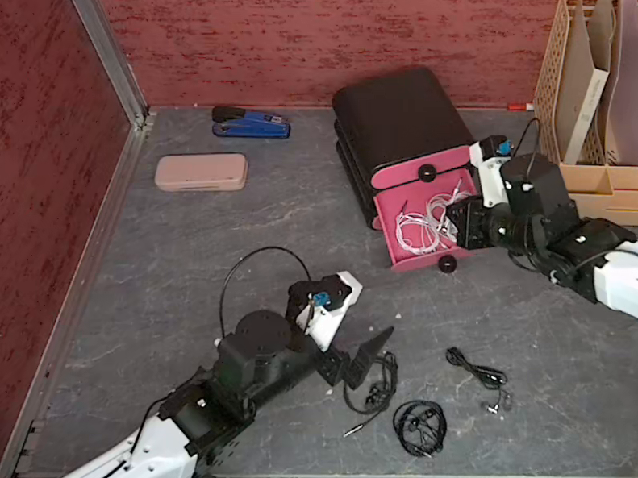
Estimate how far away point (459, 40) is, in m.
1.135
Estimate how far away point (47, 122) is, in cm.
95.2
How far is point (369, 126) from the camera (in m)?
0.989
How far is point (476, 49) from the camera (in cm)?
117.1
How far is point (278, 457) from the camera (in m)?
0.811
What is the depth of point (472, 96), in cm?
125.5
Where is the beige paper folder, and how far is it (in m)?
(583, 85), 0.900 m
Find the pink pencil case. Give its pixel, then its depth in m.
(173, 172), 1.105 m
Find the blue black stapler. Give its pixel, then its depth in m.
(227, 122), 1.181 m
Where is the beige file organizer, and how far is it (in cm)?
(634, 94), 105.2 cm
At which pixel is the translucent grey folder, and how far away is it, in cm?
(634, 95), 105.0 cm
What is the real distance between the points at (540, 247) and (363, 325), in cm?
39.1
